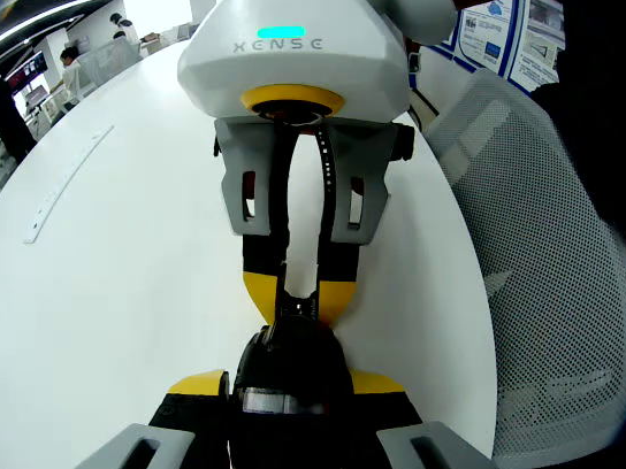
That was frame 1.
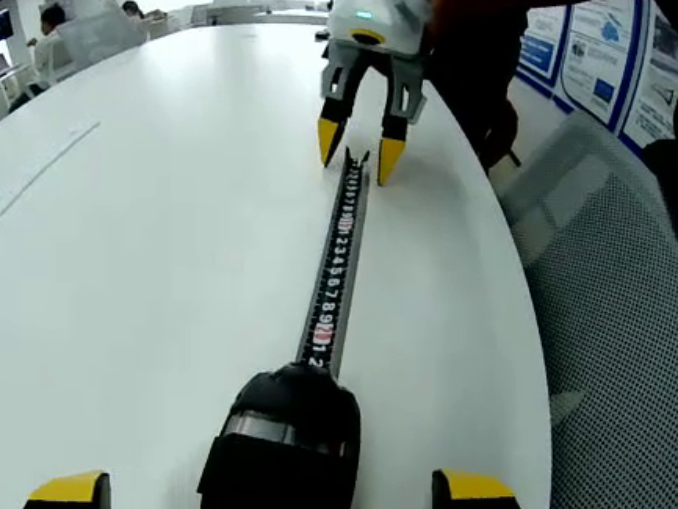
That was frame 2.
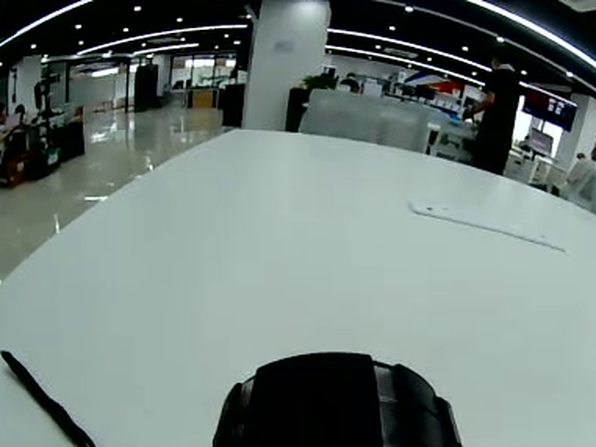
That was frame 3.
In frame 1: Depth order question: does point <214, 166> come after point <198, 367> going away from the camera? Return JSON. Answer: {"value": true}
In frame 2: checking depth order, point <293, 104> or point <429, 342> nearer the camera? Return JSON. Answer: {"value": "point <429, 342>"}
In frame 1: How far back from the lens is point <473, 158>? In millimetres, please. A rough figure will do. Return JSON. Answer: {"value_mm": 258}
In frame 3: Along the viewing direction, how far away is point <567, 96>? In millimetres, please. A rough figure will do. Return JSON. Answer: {"value_mm": 4757}
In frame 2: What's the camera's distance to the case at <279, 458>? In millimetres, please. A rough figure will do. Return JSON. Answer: {"value_mm": 80}
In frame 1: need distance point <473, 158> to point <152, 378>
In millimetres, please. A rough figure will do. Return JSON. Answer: {"value_mm": 412}
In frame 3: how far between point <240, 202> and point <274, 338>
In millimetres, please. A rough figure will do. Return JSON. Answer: {"value_mm": 241}
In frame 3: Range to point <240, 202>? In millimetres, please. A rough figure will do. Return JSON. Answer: {"value_mm": 418}
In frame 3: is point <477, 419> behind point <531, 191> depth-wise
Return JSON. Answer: {"value": false}
